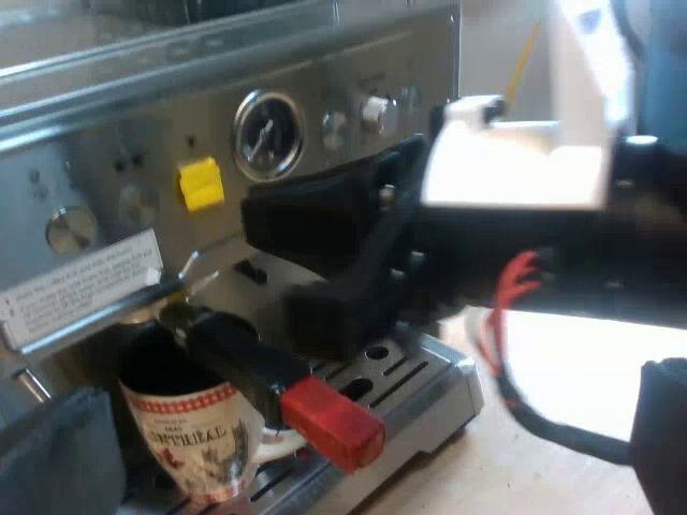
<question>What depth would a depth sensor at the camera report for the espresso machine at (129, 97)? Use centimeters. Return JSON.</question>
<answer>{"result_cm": 26.1}</answer>
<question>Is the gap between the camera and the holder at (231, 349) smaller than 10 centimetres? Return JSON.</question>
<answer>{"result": false}</answer>
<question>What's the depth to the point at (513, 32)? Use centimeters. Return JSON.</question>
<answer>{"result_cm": 130.6}</answer>
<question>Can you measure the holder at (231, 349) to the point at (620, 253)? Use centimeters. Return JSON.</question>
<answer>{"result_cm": 18.3}</answer>
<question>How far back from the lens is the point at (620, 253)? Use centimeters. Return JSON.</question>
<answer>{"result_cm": 19.3}</answer>
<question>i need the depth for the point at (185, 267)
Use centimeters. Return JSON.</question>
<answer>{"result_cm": 30.3}</answer>
